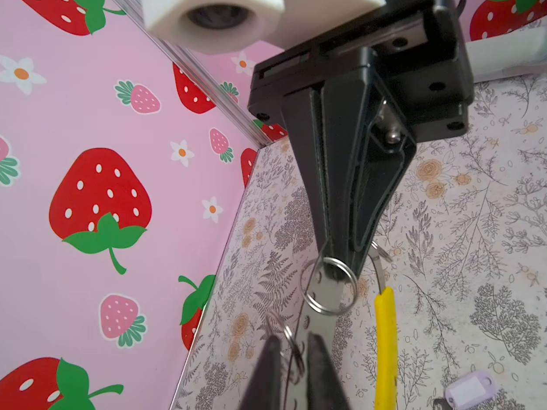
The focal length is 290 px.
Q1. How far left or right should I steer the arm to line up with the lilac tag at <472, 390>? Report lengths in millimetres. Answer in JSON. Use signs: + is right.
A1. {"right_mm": 178}

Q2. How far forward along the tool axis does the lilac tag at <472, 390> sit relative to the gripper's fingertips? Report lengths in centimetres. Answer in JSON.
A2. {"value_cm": 11}

